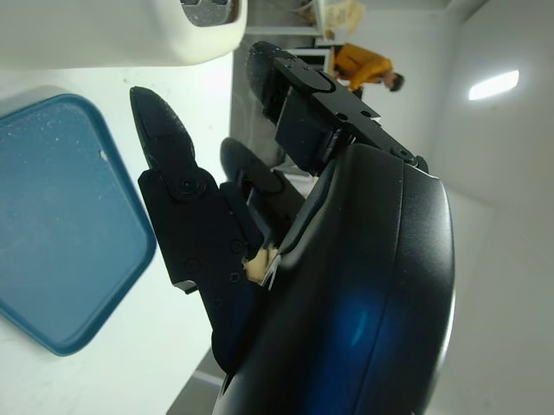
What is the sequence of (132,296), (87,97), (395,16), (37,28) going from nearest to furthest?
1. (37,28)
2. (87,97)
3. (132,296)
4. (395,16)

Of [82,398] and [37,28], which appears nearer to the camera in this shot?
[37,28]

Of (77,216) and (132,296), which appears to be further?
(132,296)

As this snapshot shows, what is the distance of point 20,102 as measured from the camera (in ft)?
0.686

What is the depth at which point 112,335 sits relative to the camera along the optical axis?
347 mm

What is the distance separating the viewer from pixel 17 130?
0.208m

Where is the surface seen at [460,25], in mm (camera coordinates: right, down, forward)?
(3686, -3390, 4837)

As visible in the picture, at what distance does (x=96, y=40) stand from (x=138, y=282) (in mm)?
330

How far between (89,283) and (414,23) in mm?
6504

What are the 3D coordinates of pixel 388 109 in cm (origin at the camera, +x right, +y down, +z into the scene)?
(237.1, -184.4, 509.9)

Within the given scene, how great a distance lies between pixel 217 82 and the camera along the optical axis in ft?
1.698

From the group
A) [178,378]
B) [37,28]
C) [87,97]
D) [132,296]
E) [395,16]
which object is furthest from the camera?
[395,16]

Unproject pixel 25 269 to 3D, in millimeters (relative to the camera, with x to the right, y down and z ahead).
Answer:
(-218, 60, 230)

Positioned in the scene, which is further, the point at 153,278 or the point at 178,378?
the point at 178,378

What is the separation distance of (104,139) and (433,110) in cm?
615.5

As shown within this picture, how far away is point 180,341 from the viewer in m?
0.542

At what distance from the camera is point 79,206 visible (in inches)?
10.72

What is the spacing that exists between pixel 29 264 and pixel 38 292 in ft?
0.102

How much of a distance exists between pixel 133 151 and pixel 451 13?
678.5 cm

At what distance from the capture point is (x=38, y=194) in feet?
0.761

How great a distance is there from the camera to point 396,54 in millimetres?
4977

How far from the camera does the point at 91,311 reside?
0.309 meters

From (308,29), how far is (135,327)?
8.223ft
